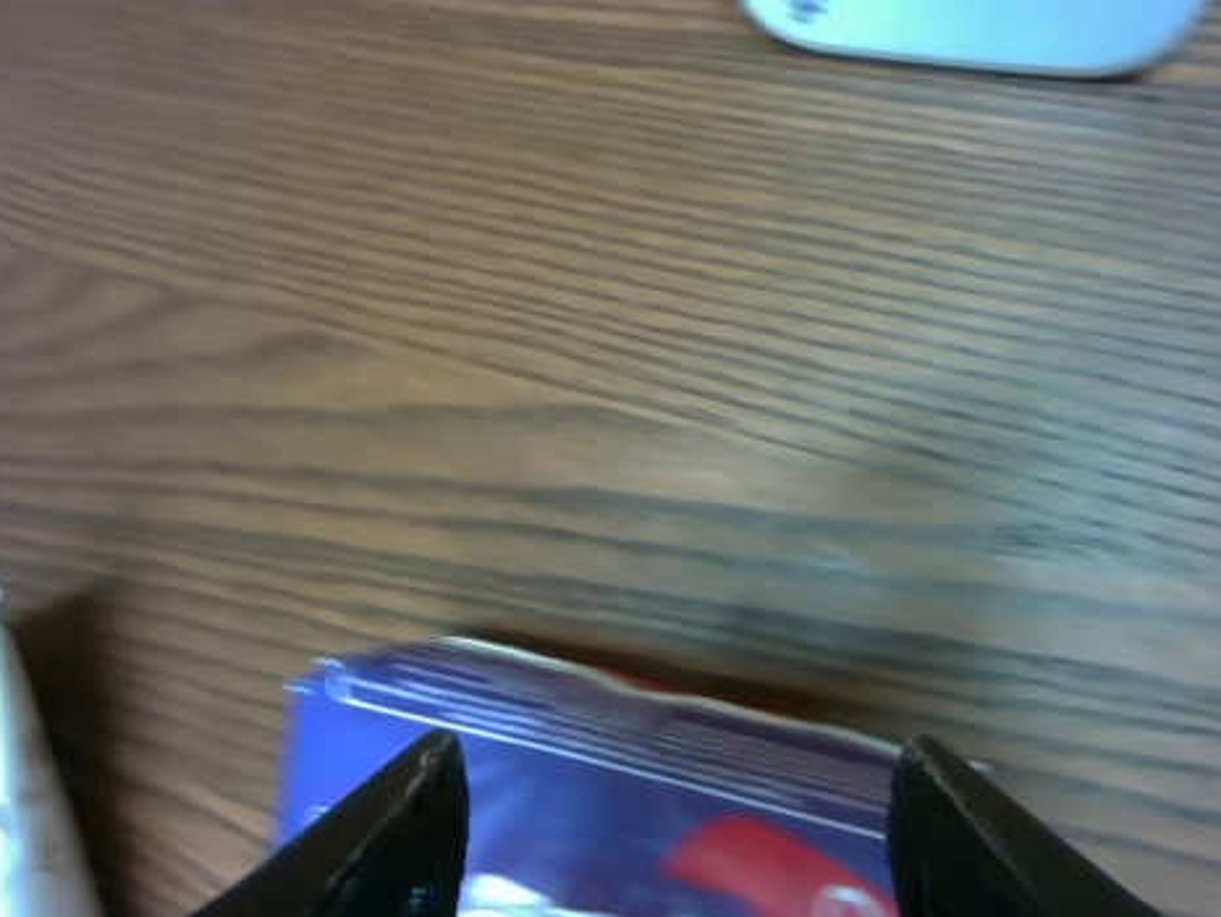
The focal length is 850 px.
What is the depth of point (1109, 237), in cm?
17.2
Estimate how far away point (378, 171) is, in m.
0.223
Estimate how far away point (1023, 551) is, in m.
0.169
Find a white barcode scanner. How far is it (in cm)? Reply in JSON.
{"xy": [1038, 37], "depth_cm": 17.1}
